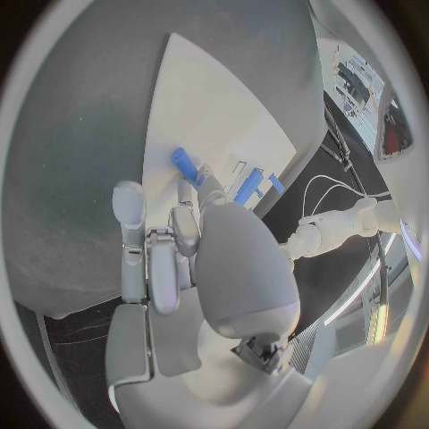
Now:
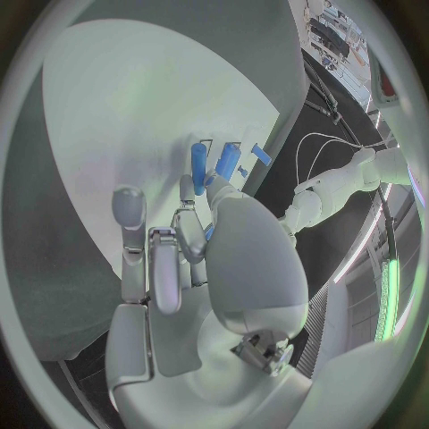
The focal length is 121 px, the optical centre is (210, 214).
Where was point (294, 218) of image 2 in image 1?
[295, 246]
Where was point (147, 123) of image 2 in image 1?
[214, 139]
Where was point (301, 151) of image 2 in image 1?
[310, 189]
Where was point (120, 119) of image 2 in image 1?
[201, 130]
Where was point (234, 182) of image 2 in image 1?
[250, 201]
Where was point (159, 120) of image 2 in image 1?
[220, 139]
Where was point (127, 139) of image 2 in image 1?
[199, 144]
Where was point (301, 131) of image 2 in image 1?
[313, 171]
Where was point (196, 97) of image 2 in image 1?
[244, 132]
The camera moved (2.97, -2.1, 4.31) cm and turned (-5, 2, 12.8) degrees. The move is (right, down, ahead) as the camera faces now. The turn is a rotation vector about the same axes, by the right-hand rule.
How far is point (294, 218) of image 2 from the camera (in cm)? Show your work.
Match in image 1: (295, 246)
Lens distortion: too large to triangulate
Depth by eye: about 29.1 cm
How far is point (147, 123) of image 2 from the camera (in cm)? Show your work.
Match in image 1: (214, 139)
Lens distortion: too large to triangulate
Depth by eye: about 7.1 cm
